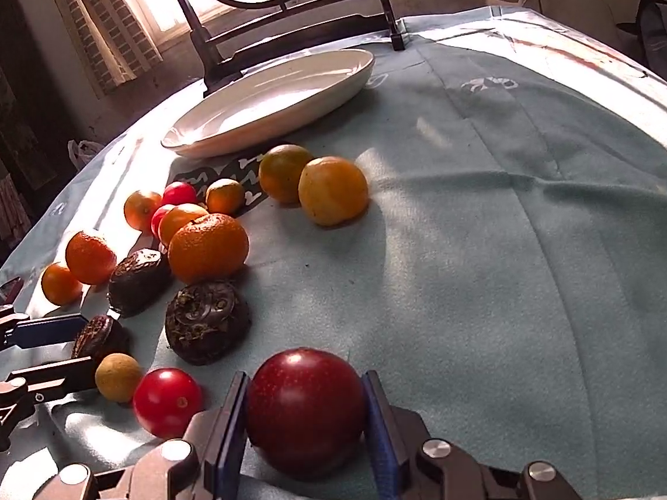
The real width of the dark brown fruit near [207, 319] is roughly 1.6 inches.
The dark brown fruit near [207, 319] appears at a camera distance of 6.2 inches.
